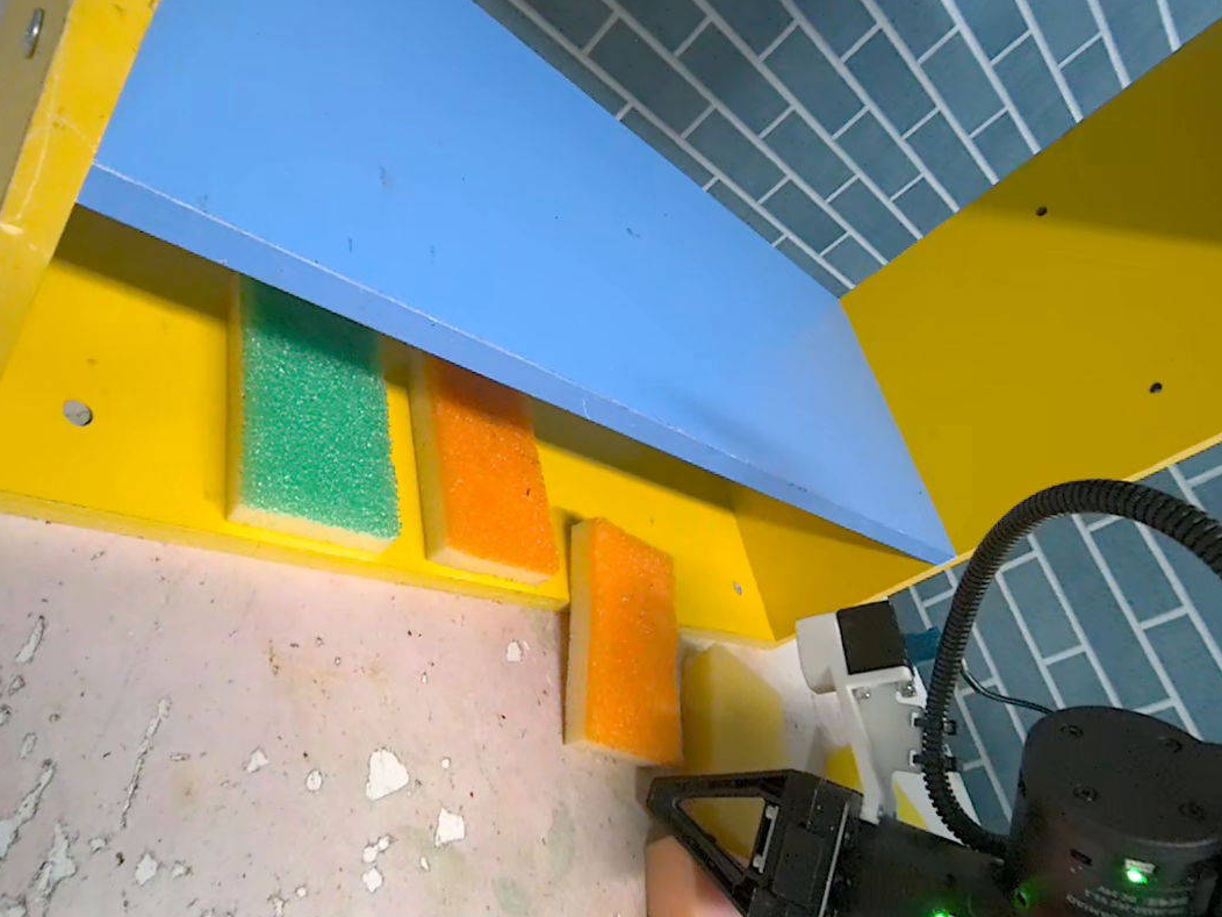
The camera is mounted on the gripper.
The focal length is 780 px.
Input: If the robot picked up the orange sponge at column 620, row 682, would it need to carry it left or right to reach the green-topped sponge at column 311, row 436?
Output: left
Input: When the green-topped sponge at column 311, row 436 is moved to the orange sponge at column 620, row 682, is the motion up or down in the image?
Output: down
